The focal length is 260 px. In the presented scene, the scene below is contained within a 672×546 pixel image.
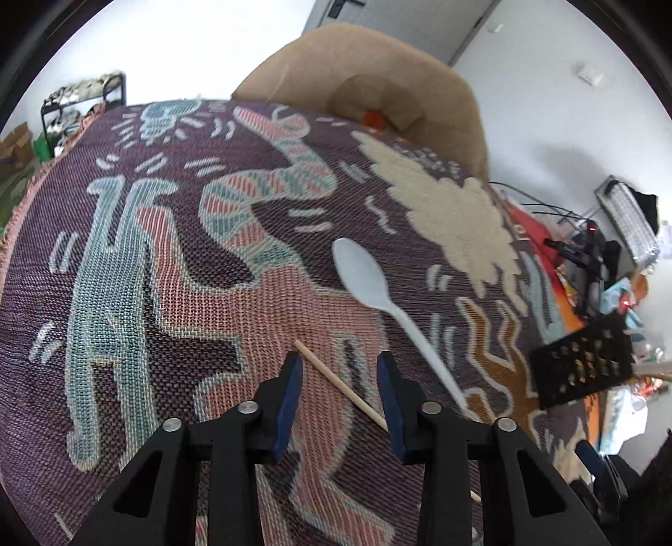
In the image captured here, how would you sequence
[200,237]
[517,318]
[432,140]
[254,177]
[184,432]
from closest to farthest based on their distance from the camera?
[184,432], [200,237], [254,177], [517,318], [432,140]

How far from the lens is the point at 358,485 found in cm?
11.9

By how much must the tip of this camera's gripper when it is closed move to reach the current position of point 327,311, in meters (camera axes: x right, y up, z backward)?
(-0.006, 0.022, -0.036)

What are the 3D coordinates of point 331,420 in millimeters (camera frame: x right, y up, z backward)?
(-4, -73, -134)

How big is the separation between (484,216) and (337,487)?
1.245ft

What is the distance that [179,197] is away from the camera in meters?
0.164

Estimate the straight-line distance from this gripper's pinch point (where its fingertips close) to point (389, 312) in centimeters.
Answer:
5.7

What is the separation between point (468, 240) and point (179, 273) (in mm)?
293

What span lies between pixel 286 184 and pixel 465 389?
0.745ft

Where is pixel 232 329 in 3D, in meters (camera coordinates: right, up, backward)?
(-0.060, -0.021, -0.138)

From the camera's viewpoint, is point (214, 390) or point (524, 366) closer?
point (214, 390)

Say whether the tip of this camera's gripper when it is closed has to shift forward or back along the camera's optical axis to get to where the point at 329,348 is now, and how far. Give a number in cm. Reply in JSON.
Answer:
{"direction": "forward", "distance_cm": 2.4}

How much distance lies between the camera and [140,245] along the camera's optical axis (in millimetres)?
136

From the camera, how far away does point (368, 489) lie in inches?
4.71

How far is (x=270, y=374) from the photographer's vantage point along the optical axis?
13.5 cm

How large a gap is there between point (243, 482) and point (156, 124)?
1.096ft

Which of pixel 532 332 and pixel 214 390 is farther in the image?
pixel 532 332

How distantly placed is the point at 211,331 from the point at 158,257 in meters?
0.064

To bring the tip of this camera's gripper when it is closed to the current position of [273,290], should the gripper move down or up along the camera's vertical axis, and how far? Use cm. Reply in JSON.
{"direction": "up", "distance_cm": 3.6}

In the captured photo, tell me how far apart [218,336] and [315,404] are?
6.6 centimetres

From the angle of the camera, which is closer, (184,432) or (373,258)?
(184,432)

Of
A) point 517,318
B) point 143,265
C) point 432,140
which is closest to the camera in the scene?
point 143,265

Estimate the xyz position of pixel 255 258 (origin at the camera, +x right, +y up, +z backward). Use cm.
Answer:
(-5.4, 2.2, -16.4)

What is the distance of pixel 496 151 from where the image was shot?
0.875 m

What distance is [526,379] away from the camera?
21.2cm

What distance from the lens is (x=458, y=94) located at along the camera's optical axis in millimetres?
401

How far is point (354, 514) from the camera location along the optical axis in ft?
0.357
